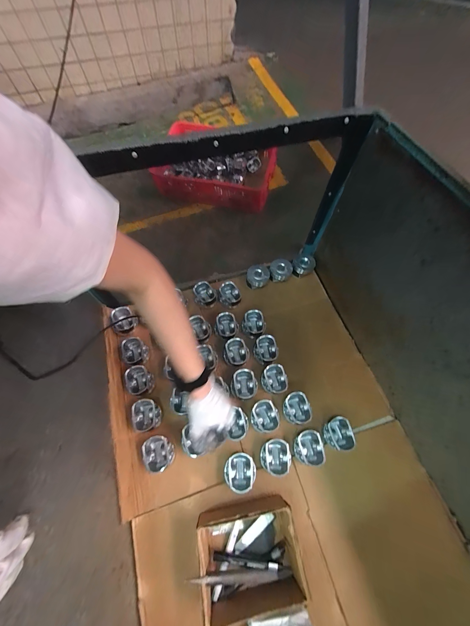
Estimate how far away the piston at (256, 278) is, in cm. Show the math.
Edge pixels: (258, 264), (258, 288)
Physical size ≈ 8.5 cm
Size in pixels = 288 − 264 = 24 px
Focal length ≈ 240 px
Distance = focal length × physical size / size in pixels = 240 × 8.5 / 24 = 85.0 cm
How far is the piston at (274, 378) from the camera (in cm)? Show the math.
Edge pixels: (274, 363), (274, 394)
Physical size ≈ 8.6 cm
Size in pixels = 394 − 363 = 31 px
Distance = focal length × physical size / size in pixels = 240 × 8.6 / 31 = 66.6 cm
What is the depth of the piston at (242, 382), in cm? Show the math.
Edge pixels: (244, 368), (244, 400)
Physical size ≈ 9.0 cm
Size in pixels = 400 − 368 = 32 px
Distance = focal length × physical size / size in pixels = 240 × 9.0 / 32 = 67.5 cm
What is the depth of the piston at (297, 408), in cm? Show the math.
Edge pixels: (297, 391), (297, 424)
Physical size ≈ 9.1 cm
Size in pixels = 424 − 391 = 33 px
Distance = focal length × physical size / size in pixels = 240 × 9.1 / 33 = 66.2 cm
